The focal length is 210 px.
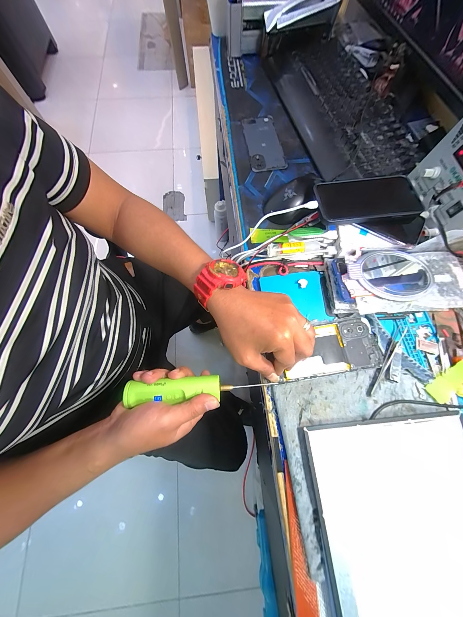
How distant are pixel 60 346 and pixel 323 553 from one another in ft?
1.27

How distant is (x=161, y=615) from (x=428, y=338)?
1321 mm

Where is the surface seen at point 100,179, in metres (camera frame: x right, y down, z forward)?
(-0.183, -0.181, 0.290)

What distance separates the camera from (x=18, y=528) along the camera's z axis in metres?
0.23

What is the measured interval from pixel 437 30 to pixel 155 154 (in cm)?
179.2

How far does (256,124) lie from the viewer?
464mm

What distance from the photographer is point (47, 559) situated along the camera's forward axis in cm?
95.9

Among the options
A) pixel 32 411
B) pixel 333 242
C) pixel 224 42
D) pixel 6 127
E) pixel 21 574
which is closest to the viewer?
pixel 6 127

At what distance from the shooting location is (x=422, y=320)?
0.32 metres

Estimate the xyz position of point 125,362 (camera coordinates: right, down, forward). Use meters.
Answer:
(-0.190, 0.098, 0.373)

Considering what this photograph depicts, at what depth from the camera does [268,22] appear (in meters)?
0.46

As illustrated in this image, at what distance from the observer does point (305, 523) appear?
239 millimetres

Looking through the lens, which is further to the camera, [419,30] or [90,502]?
[90,502]

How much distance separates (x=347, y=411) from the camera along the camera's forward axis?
0.28 metres

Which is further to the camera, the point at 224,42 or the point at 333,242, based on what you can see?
the point at 224,42

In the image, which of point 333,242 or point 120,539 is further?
point 120,539

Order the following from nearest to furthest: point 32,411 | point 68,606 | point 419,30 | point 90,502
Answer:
point 32,411 → point 419,30 → point 68,606 → point 90,502

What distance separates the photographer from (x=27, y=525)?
0.23m

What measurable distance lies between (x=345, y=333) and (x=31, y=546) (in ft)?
5.74

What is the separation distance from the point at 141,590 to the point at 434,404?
4.272 feet

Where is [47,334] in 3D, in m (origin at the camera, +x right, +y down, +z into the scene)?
(-0.209, 0.030, 0.235)

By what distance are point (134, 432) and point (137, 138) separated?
2232 mm

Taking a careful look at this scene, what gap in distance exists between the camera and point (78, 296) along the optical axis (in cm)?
28.3
